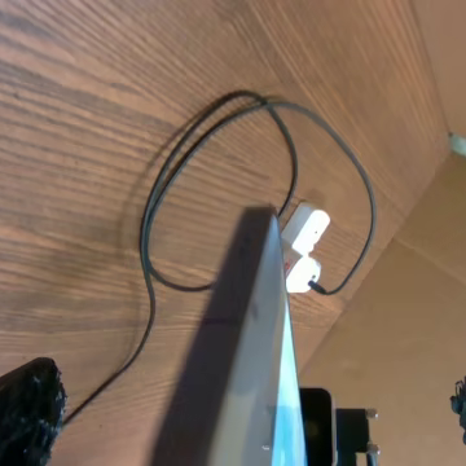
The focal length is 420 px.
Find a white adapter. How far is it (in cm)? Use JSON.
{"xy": [308, 221], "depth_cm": 52.7}
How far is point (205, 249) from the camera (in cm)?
44.6
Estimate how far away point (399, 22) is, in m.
0.48
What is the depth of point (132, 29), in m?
0.27
